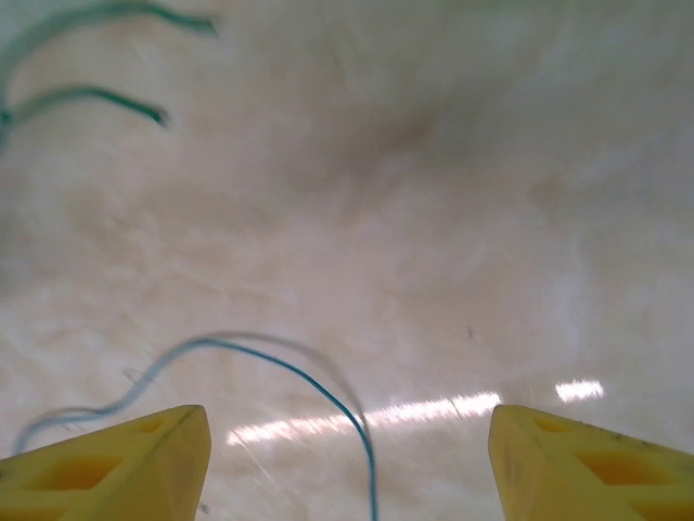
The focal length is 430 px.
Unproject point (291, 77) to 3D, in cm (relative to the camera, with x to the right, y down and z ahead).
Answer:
(-2.1, -7.0, 15.9)

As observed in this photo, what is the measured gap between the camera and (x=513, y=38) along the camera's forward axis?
141mm

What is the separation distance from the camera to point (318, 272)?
17.0cm

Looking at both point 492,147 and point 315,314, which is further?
point 315,314

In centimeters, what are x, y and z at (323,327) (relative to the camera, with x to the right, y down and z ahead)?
(-1.0, 2.5, 17.3)

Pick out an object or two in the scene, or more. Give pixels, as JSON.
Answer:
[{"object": "blue cable", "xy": [315, 381]}]

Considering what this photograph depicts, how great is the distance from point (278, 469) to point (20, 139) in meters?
0.19

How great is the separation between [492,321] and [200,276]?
120 millimetres

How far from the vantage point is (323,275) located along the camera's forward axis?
169 millimetres

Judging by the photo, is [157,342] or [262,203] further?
[157,342]

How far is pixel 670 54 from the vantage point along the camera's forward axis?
13.2 cm

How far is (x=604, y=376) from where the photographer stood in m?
0.15

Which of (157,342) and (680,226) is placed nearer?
(680,226)

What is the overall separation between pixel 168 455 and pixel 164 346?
4.99 inches

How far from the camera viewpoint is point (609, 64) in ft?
0.45

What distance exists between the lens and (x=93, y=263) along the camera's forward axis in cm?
19.3

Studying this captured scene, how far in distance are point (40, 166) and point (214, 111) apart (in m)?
0.09

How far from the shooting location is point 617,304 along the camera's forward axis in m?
0.15
